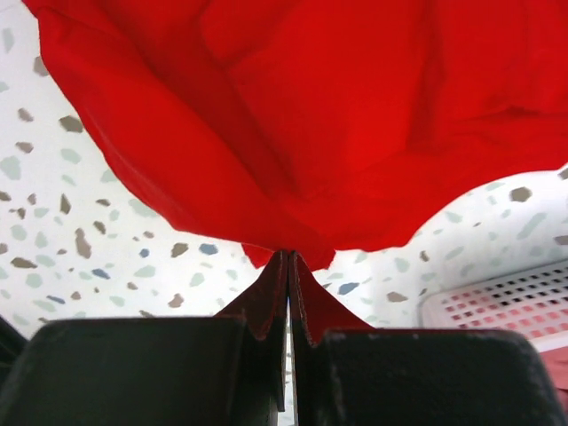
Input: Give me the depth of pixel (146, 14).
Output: ~8.0 in
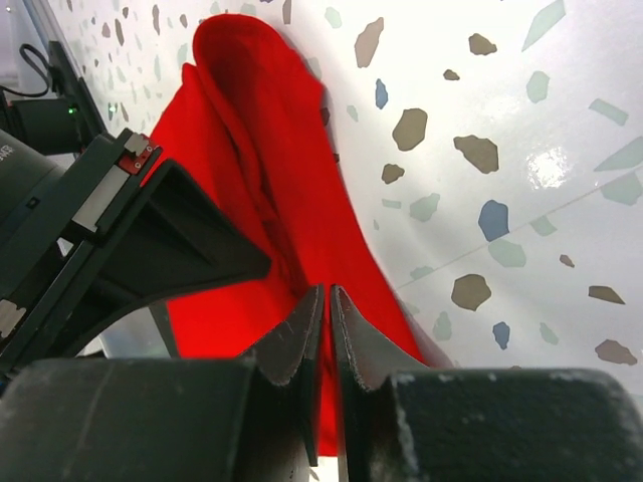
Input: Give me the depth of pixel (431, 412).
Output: ~1.3 in
